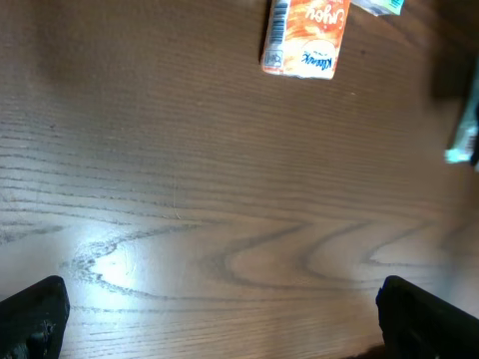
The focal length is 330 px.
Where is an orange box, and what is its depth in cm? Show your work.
Position in the image: (307, 21)
Opposite edges: (267, 29), (341, 42)
Apparent size = sqrt((341 - 267)^2 + (42 - 29)^2) = 75 px
True size ≈ 5.3 cm
Depth = focal length * true size / apparent size = 330 * 5.3 / 75 = 23.3 cm
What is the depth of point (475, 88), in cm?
37.0
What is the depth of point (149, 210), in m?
0.254
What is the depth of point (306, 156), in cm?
30.1
